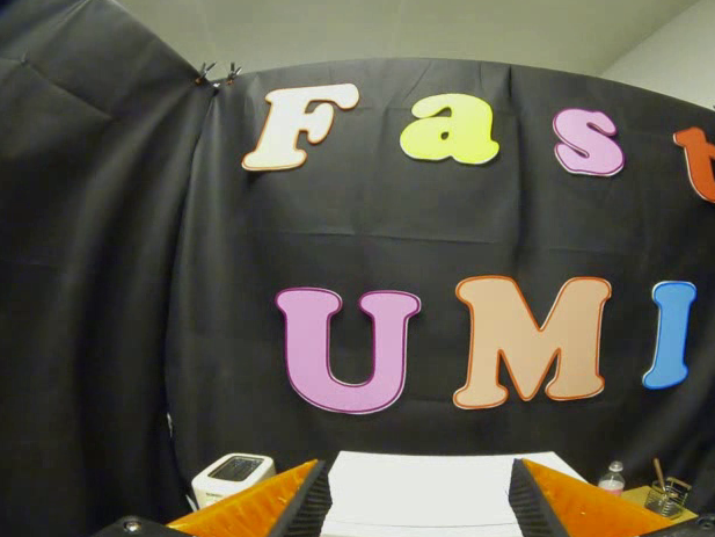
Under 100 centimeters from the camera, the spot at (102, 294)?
yes
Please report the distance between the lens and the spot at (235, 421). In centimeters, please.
Looks like 80.0 centimeters.
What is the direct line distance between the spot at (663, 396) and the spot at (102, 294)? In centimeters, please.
Looks like 129.8 centimeters.
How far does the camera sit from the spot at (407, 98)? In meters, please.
It's about 0.867 meters away.
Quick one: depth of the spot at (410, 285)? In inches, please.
Close to 29.6 inches.
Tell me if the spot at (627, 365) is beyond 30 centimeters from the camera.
yes
